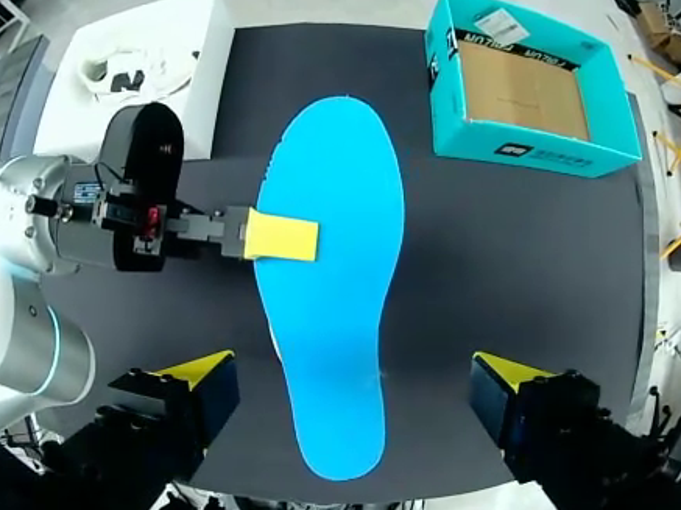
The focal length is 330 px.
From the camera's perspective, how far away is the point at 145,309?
0.539 m

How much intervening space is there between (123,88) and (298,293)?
0.647 meters

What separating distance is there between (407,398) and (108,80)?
0.851 meters

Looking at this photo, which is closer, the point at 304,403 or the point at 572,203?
the point at 304,403

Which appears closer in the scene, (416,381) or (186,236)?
(186,236)

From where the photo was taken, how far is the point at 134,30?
457 millimetres

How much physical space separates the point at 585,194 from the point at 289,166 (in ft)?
2.203

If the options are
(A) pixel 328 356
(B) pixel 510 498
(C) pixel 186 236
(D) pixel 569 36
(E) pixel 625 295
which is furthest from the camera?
(B) pixel 510 498

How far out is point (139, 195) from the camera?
0.155 metres

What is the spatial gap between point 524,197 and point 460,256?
18.2cm

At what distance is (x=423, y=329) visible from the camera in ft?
1.781

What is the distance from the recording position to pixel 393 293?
0.544 m

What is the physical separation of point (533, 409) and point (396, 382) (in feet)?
1.674

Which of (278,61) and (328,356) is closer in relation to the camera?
(328,356)

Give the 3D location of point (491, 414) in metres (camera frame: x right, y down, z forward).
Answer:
(0.049, 0.053, 0.090)

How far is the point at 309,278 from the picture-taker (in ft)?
0.610

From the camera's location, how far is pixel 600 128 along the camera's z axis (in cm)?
50.5

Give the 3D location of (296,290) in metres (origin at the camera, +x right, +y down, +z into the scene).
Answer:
(-0.025, 0.021, 0.186)

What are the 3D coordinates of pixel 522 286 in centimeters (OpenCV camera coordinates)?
(34.2, 6.2, 54.8)

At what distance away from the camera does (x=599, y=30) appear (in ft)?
4.571

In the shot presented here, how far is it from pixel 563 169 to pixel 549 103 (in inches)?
6.29

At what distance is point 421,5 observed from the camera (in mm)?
1362

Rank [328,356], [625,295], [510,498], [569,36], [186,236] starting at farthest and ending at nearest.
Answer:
1. [510,498]
2. [625,295]
3. [569,36]
4. [328,356]
5. [186,236]
